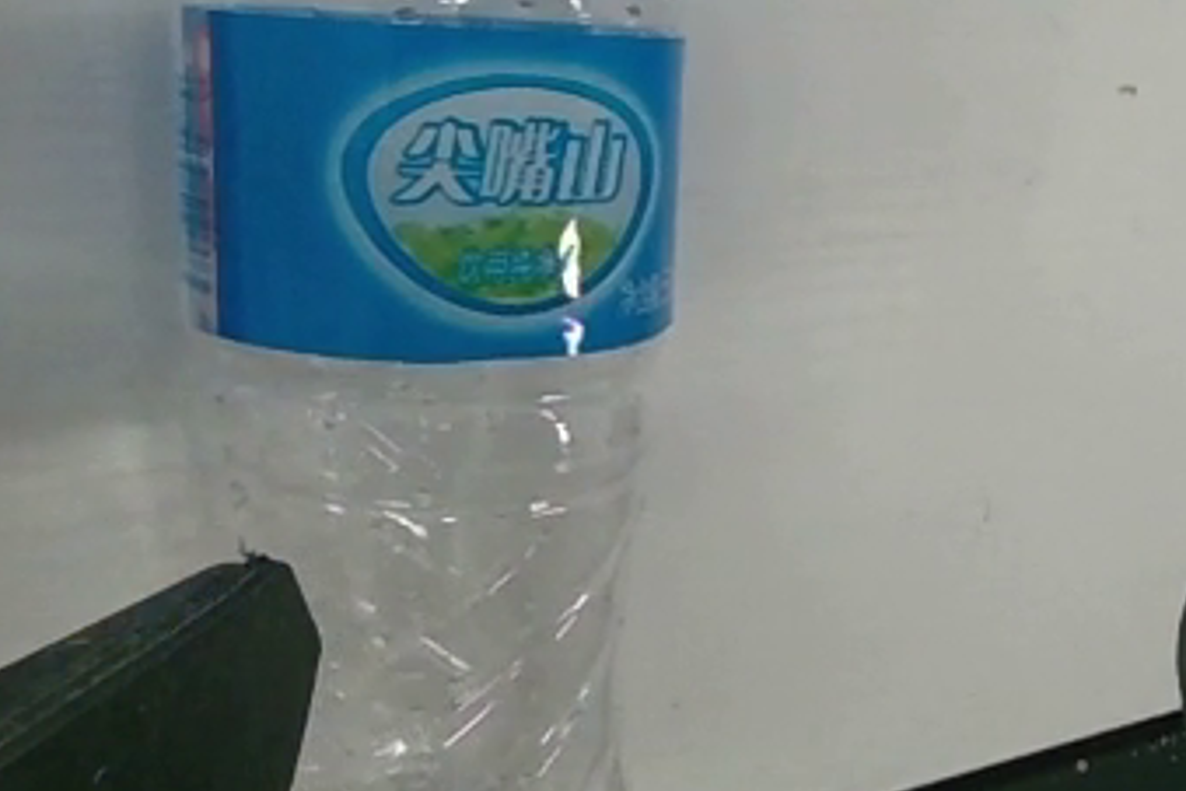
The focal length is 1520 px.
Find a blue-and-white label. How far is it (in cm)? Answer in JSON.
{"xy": [432, 155], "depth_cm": 17.3}
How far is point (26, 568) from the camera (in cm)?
22.1
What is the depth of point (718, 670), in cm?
28.9
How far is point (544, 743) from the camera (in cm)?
20.9
